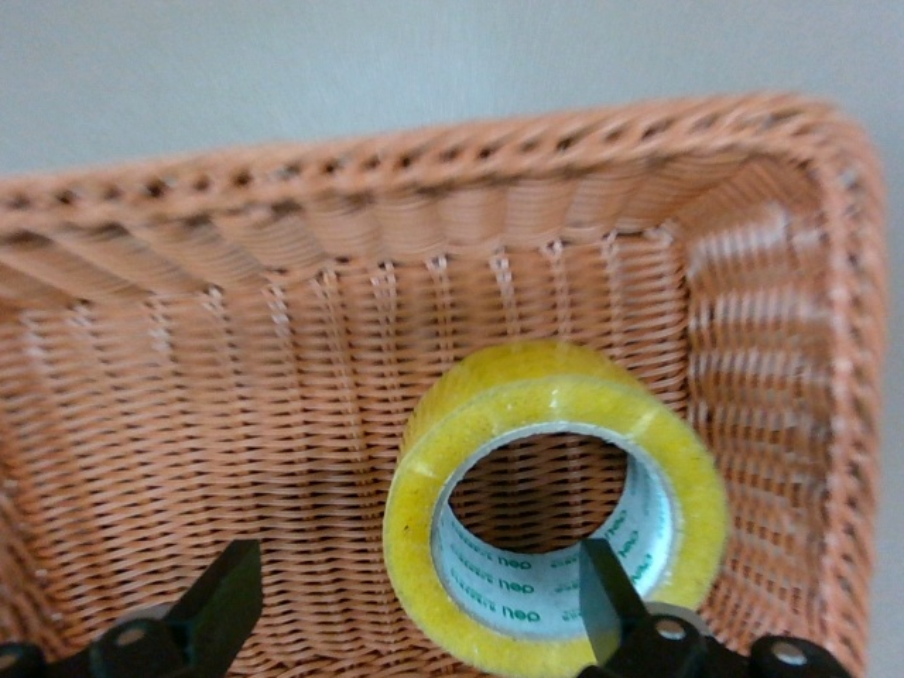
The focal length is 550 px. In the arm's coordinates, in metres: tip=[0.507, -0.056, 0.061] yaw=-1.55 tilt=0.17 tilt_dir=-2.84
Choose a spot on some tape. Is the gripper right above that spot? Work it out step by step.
Tape: at (500, 608)
Going straight down, the gripper lands at: (422, 541)
Gap right in the image ≈ 0.026 m
Gap up in the image ≈ -0.038 m
Image right, in the arm's axes = (cos(yaw), sin(yaw)) = (cos(-1.55), sin(-1.55)) = (0.021, -1.000)
Image up, in the arm's axes = (-sin(yaw), cos(yaw)) = (1.000, 0.021)
Move = gap right × image right + gap up × image up = 0.026 × (0.021, -1.000) + (-0.038) × (1.000, 0.021) = (-0.037, -0.027) m
Goal = tip + move = (0.507, -0.056) + (-0.037, -0.027) = (0.470, -0.083) m
Length of the move = √((-0.037)² + (-0.027)²) = 0.046 m
Lined up (within 0.02 m)? 0.046 ≥ 0.02, so no
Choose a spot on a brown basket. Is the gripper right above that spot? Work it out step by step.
Brown basket: at (230, 324)
Going straight down, the gripper lands at: (422, 541)
Gap right in the image ≈ -0.071 m
Gap up in the image ≈ 0.059 m
Image right, in the arm's axes = (cos(yaw), sin(yaw)) = (cos(-1.55), sin(-1.55)) = (0.021, -1.000)
Image up, in the arm's axes = (-sin(yaw), cos(yaw)) = (1.000, 0.021)
Move = gap right × image right + gap up × image up = -0.071 × (0.021, -1.000) + 0.059 × (1.000, 0.021) = (0.058, 0.072) m
Goal = tip + move = (0.507, -0.056) + (0.058, 0.072) = (0.565, 0.016) m
Length of the move = √(0.058² + 0.072²) = 0.092 m
Lined up (within 0.02 m)? 0.092 ≥ 0.02, so no
